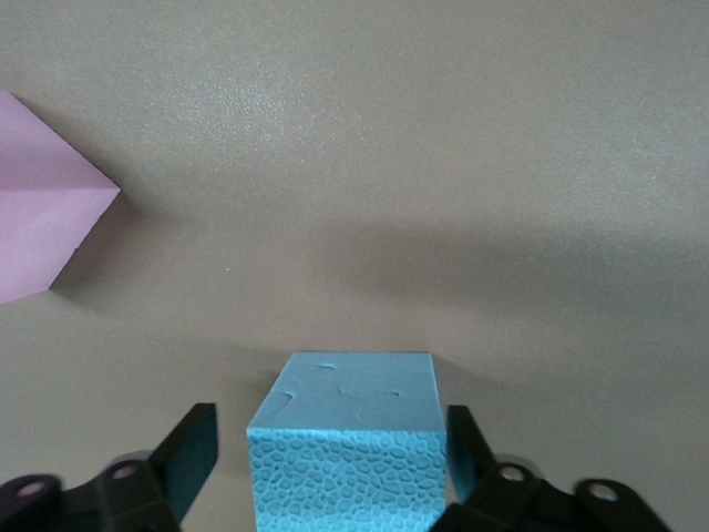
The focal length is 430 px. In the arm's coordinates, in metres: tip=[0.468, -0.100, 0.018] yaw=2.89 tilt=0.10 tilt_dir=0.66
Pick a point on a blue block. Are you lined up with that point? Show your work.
Blue block: at (349, 444)
Going straight down, the gripper lands at: (331, 433)
Gap right in the picture ~ 0.010 m
Gap up in the picture ~ 0.016 m (as if seen from straight overhead; perspective puts the point's pixel below the landing spot)
Picture right, in the arm's axes = (cos(yaw), sin(yaw)) = (cos(2.89), sin(2.89)) = (-0.969, 0.249)
Picture up, in the arm's axes = (-sin(yaw), cos(yaw)) = (-0.249, -0.969)
Move = gap right * picture right + gap up * picture up = 0.010 * (-0.969, 0.249) + 0.016 * (-0.249, -0.969) = (-0.014, -0.013) m
Target = tip + move = (0.468, -0.100) + (-0.014, -0.013) = (0.454, -0.113) m
Distance to move = sqrt((-0.014)**2 + (-0.013)**2) = 0.019 m
Lined up (within 0.02 m)? 0.019 < 0.02, so yes
